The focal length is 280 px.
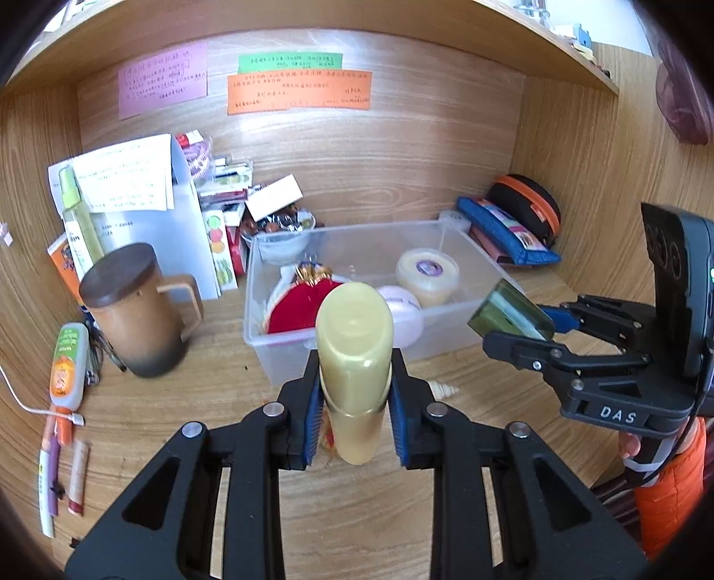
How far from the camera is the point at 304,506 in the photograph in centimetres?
15.3

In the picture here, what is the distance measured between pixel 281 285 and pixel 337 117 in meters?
0.267

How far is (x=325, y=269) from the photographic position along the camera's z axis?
10.53 inches

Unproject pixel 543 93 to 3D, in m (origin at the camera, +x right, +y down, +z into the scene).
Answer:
(0.346, -0.364, 0.319)

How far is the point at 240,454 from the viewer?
0.056 meters

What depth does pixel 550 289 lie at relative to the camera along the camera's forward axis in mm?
377

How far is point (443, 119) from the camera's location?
1.273 ft

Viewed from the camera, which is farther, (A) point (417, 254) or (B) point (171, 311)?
(A) point (417, 254)

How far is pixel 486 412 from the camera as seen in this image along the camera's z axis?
0.221 m

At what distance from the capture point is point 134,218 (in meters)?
0.231

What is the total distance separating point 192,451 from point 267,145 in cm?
39.7

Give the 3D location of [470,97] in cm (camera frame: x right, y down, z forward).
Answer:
(20.0, -33.7, 36.6)

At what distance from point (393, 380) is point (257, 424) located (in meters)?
0.050

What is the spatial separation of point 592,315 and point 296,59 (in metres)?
0.439

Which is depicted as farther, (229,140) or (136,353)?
(229,140)

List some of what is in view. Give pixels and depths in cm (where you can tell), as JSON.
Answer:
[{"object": "brown lidded mug", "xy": [133, 307], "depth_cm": 17.3}, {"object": "yellow bottle", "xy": [354, 352], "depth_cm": 7.7}, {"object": "clear plastic bin", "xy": [480, 263]}]

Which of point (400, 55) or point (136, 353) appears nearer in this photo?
point (136, 353)

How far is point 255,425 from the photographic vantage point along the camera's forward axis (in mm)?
68
